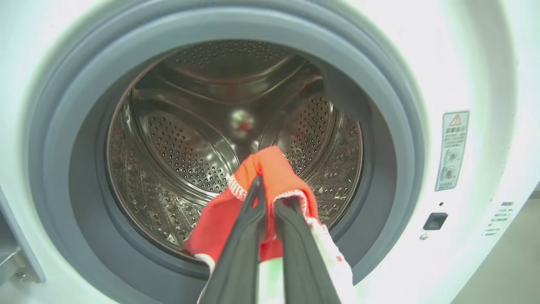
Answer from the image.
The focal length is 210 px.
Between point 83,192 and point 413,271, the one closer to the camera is point 83,192.
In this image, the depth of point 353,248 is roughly 23cm.
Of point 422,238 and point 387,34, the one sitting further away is point 422,238.
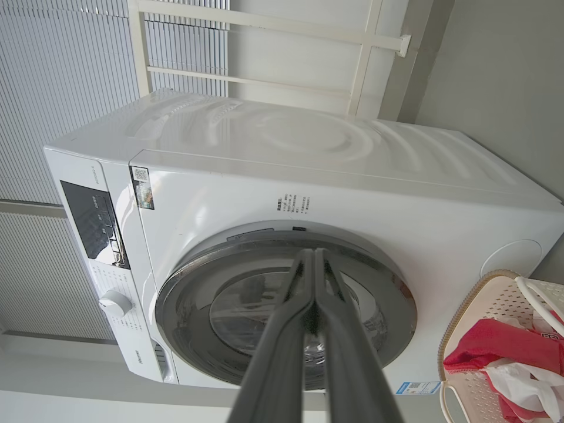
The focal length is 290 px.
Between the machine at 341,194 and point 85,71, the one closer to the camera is the machine at 341,194.
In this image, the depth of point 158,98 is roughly 67cm.
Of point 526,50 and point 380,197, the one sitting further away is point 526,50.
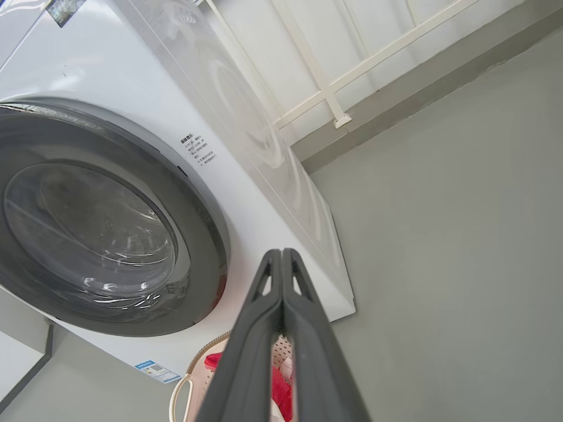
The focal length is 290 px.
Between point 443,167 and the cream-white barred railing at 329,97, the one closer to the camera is point 443,167.
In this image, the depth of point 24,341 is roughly 130cm.
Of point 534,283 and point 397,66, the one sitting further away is point 397,66.
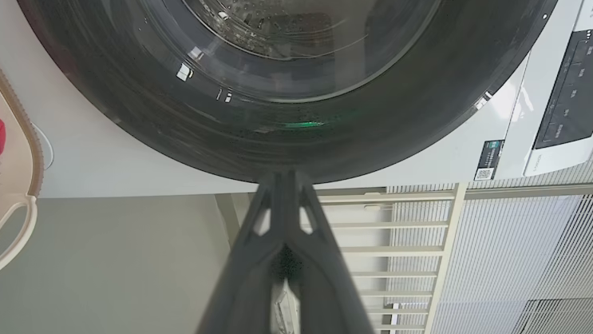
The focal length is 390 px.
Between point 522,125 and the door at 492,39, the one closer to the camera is the door at 492,39.
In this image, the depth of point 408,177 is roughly 51cm.
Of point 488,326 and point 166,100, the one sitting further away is point 488,326.
